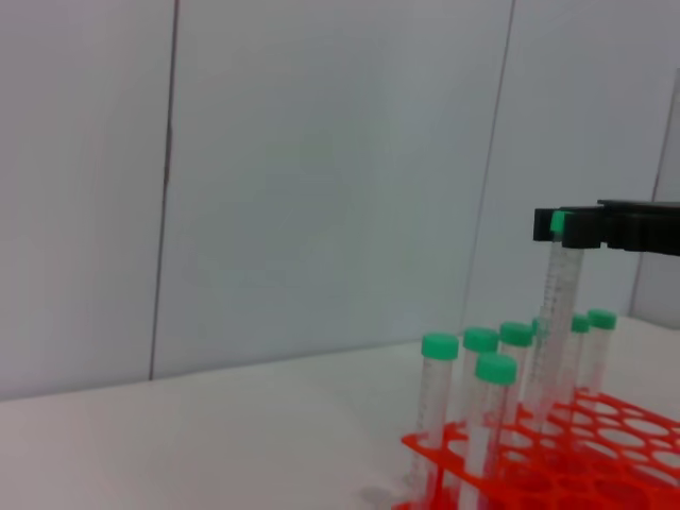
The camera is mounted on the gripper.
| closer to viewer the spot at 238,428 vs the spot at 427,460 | The spot at 427,460. |
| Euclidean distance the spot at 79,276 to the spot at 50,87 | 14.3 cm. |
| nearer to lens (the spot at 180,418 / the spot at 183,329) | The spot at 180,418. |
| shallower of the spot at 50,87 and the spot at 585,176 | The spot at 50,87. |
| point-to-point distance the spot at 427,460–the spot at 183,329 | 27.5 cm. |
